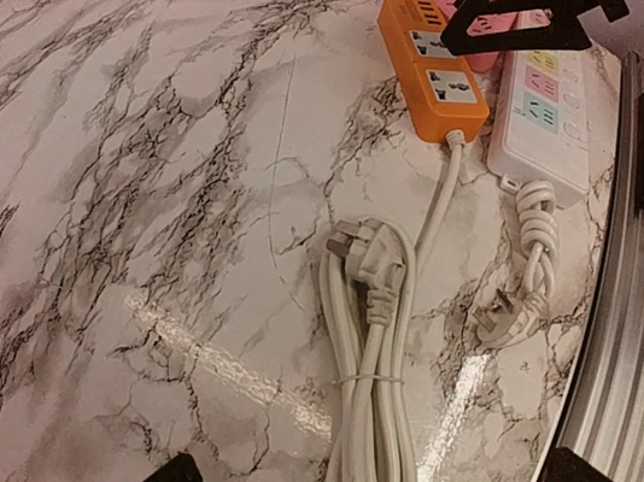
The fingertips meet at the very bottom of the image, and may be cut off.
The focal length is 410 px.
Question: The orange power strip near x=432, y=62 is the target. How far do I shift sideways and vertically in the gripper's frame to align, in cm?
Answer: right: 4.7 centimetres, up: 11.3 centimetres

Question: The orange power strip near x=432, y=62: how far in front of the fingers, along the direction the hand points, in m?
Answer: 0.261 metres

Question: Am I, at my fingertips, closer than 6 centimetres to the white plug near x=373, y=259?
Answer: no

